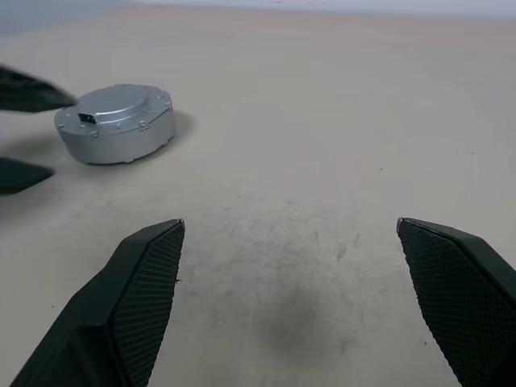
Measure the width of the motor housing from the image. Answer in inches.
Roughly 3.3 inches.
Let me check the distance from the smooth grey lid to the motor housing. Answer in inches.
The distance is about 1.2 inches.
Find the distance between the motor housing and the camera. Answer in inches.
About 9.2 inches from the camera.
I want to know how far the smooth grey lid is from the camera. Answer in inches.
I'd say 9.5 inches.
